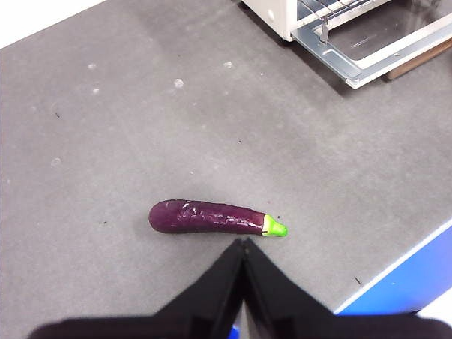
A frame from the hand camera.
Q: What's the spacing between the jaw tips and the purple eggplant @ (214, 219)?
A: Around 0.278 metres
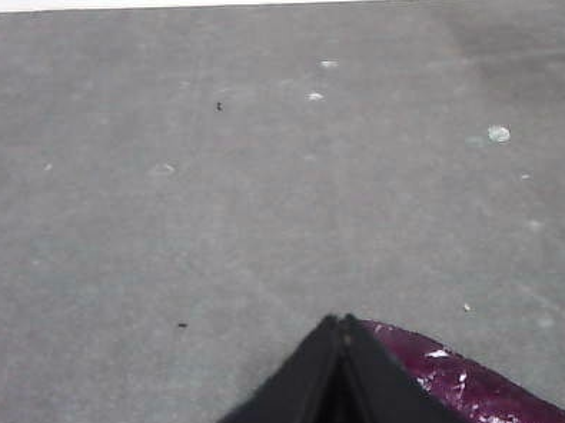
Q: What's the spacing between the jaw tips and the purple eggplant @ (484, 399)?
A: Around 0.106 metres
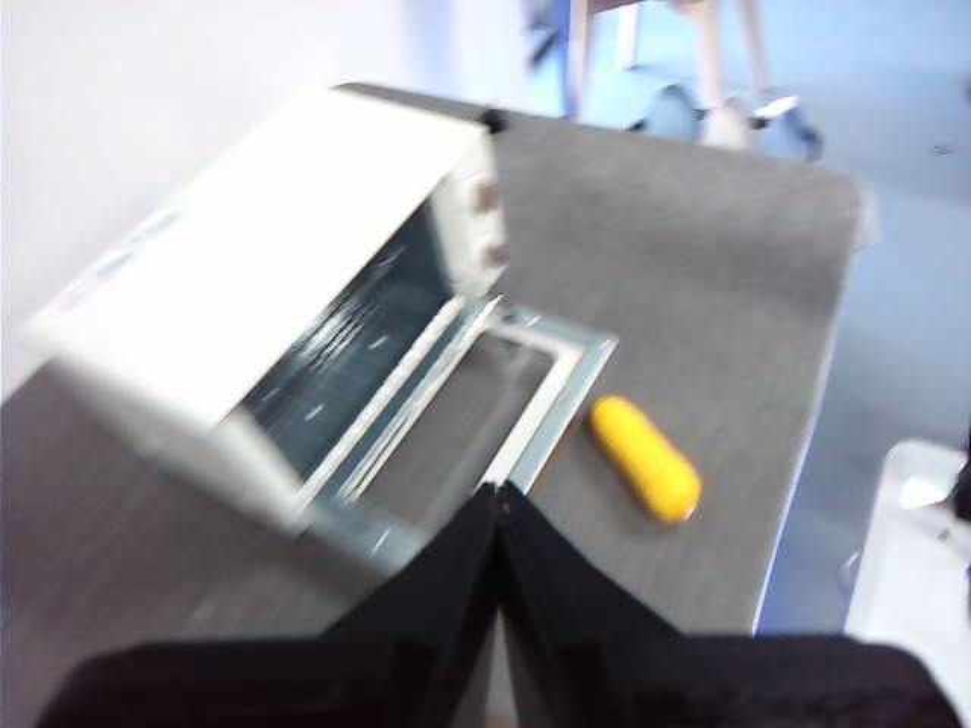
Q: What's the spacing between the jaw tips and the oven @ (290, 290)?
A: Around 0.431 metres
